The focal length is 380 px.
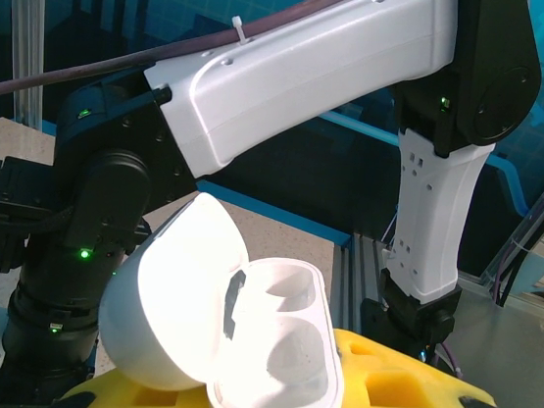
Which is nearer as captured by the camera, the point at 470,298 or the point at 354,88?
the point at 354,88

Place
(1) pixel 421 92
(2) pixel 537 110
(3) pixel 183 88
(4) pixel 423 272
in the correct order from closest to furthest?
1. (3) pixel 183 88
2. (1) pixel 421 92
3. (4) pixel 423 272
4. (2) pixel 537 110

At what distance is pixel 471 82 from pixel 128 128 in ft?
0.680

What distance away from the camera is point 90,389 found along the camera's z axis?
63 millimetres

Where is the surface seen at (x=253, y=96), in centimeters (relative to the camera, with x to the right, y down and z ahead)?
(-1.0, -5.8, 20.8)

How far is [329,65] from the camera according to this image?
0.711 ft

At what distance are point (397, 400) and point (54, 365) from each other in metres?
0.248

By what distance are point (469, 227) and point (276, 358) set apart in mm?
787

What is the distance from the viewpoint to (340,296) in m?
0.614

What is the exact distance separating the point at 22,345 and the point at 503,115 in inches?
13.94

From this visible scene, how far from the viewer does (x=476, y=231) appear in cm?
75.0

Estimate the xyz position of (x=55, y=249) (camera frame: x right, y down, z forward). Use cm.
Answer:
(-12.3, 2.6, 21.3)

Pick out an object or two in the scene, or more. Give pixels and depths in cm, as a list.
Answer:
- white charging case (285,366): 6.4 cm

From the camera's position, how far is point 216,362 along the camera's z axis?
0.062m

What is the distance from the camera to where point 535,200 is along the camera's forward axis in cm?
70.5

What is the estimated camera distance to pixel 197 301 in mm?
67

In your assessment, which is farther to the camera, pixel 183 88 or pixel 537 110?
pixel 537 110

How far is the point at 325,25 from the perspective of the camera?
0.209 metres
